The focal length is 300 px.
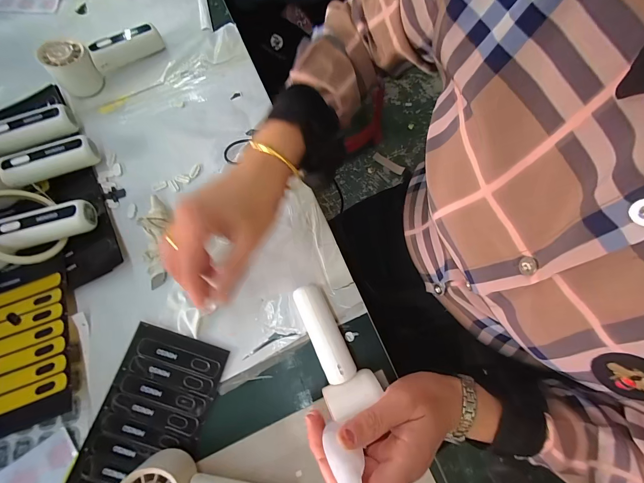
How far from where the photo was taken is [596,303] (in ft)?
0.581

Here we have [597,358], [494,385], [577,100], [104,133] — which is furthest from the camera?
[104,133]

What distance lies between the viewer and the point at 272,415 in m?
0.314

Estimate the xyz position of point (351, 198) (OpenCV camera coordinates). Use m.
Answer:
(0.117, -0.173, 1.191)

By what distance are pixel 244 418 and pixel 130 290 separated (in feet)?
0.649

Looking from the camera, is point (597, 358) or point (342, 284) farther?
point (342, 284)

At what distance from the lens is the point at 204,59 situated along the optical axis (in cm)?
46.0

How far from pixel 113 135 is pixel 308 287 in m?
0.356

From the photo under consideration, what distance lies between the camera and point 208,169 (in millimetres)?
407

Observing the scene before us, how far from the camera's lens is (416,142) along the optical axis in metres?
1.260

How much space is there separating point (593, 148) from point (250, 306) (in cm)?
31.8

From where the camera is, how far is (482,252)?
223 mm

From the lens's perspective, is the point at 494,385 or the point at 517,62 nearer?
the point at 517,62

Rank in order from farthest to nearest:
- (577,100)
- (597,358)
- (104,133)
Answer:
(104,133) → (597,358) → (577,100)

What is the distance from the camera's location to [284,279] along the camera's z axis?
1.171 feet

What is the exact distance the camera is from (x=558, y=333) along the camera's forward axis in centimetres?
20.1

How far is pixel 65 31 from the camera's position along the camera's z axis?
0.503 m

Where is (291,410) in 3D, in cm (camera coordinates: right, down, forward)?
(-3.3, 17.9, 31.6)

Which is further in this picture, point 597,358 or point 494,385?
point 494,385

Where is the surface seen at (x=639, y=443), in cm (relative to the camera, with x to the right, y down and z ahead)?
(26.9, 17.1, 25.2)

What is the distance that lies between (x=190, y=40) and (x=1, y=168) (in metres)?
0.316

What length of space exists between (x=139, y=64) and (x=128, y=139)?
132 mm

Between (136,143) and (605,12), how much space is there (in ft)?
1.580
